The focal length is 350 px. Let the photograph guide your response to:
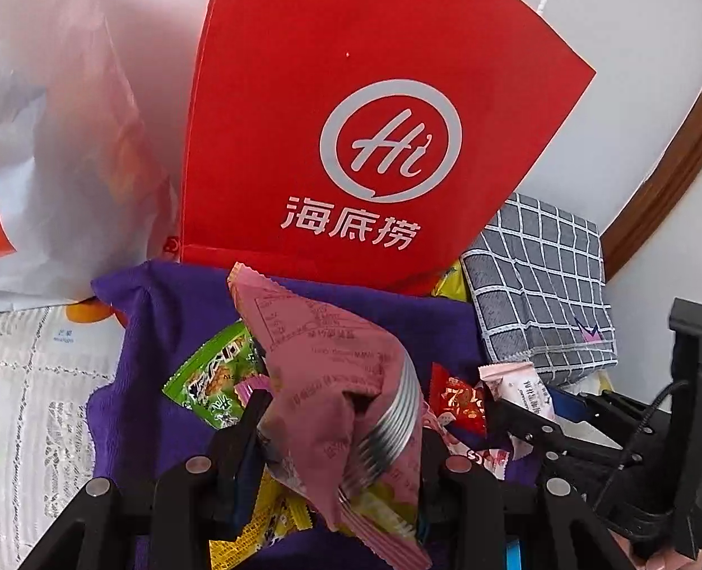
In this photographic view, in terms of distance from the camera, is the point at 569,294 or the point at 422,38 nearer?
the point at 422,38

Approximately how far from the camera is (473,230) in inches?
10.24

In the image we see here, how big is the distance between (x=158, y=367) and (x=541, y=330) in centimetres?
34.1

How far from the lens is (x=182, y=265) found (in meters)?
0.218

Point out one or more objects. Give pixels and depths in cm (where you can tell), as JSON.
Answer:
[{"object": "upright red paper bag", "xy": [361, 118], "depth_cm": 16.8}, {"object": "crumpled pink snack packet", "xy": [326, 370], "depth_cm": 8.4}, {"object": "white plastic bag", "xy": [8, 108]}, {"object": "green candy packet", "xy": [215, 377], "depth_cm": 17.7}]

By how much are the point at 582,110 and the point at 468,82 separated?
12.23 inches

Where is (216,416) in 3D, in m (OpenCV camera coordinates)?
(-0.072, 0.070, 0.166)

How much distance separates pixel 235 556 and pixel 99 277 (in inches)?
7.44

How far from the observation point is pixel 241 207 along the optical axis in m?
0.202

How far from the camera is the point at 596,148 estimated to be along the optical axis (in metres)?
0.376

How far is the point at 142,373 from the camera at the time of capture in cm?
17.1

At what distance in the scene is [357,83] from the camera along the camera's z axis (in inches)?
5.94

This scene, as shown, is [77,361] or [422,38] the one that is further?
[77,361]

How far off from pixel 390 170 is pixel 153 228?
171mm

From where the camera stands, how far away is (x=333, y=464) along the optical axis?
0.073 meters

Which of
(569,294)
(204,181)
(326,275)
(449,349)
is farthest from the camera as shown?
(569,294)

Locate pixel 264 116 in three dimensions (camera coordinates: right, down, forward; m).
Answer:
(-0.042, -0.087, 0.157)

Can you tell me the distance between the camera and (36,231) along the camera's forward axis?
0.126 meters
